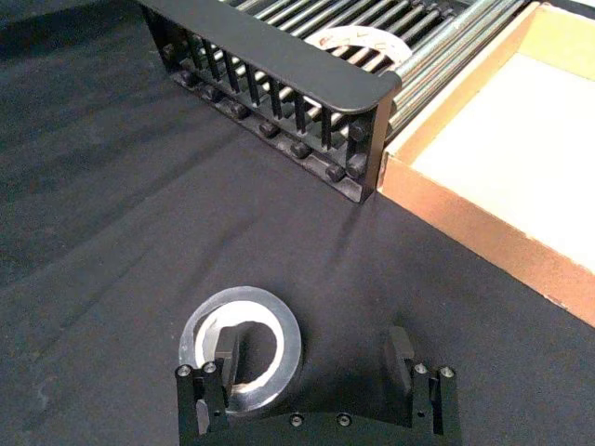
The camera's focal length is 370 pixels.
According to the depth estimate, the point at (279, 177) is 10.2 inches from the camera.
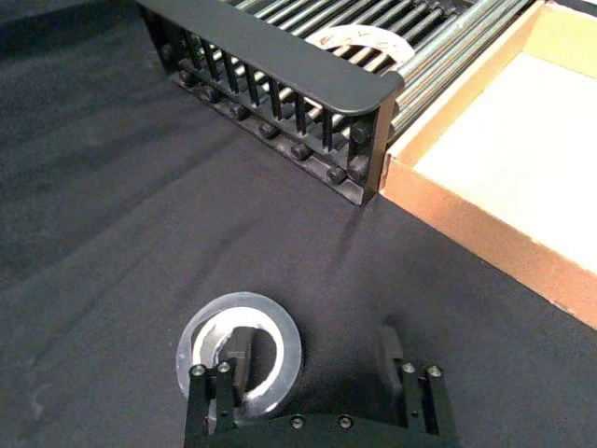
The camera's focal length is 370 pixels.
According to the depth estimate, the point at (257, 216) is 9.5 inches from the camera.
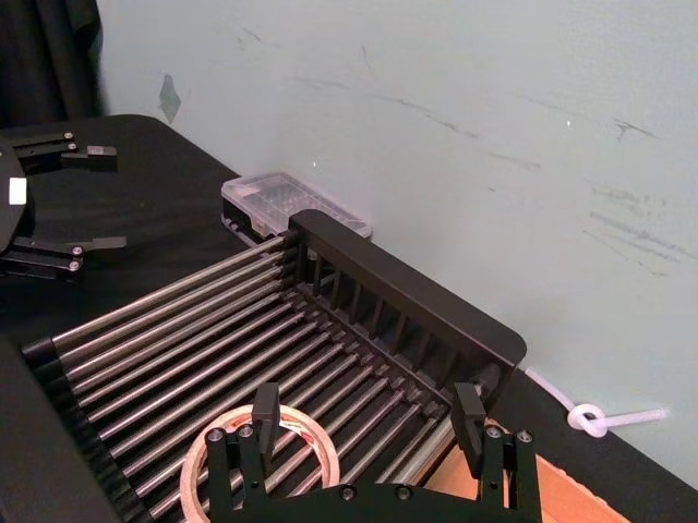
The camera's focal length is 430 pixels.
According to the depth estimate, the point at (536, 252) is 13.3 inches from the camera.
